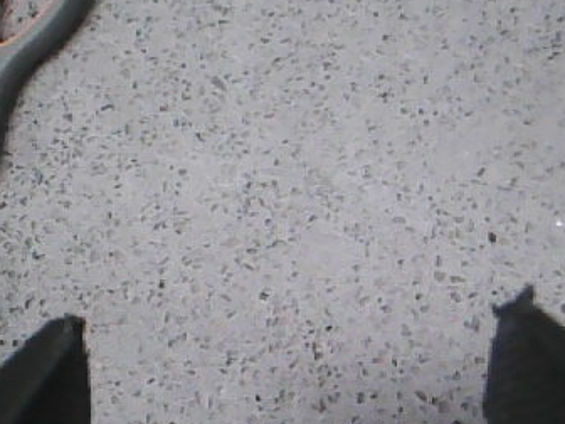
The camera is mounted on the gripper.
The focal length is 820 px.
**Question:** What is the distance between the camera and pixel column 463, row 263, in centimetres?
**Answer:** 23.3 cm

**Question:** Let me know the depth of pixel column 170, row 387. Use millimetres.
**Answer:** 229 mm

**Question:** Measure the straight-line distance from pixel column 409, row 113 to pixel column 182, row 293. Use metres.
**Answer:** 0.089 m

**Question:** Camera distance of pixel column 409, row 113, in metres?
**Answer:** 0.255 m

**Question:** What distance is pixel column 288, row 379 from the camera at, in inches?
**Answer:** 8.9 in

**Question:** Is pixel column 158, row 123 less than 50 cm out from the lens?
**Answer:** yes

